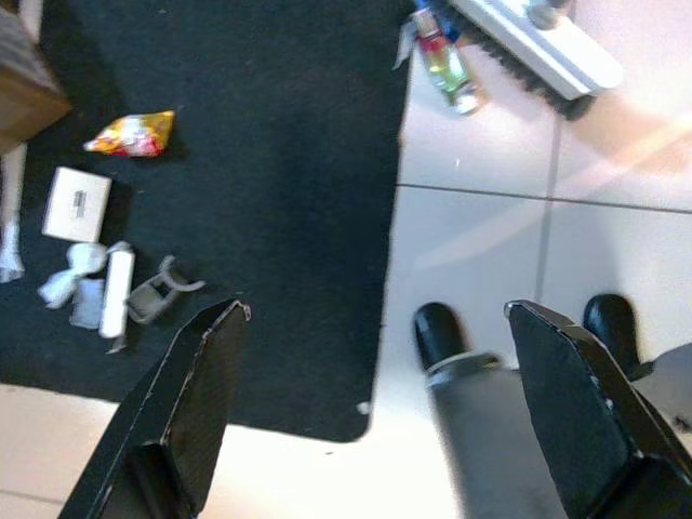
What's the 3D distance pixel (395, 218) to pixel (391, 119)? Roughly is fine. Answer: Around 0.15 metres.
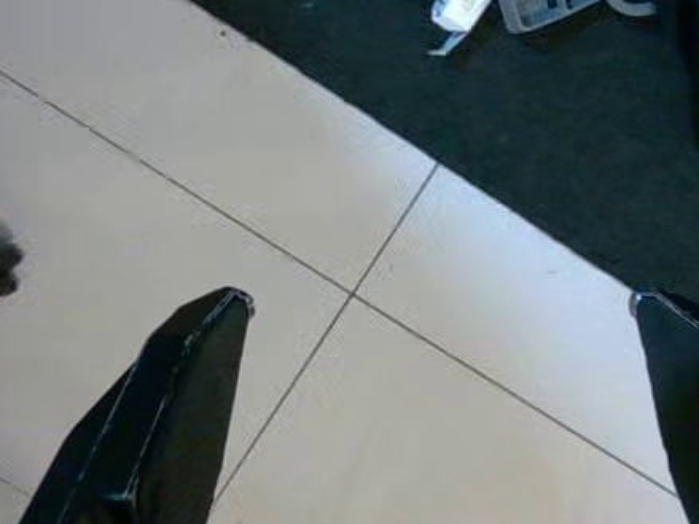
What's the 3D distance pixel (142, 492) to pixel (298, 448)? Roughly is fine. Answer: Around 0.78 metres.
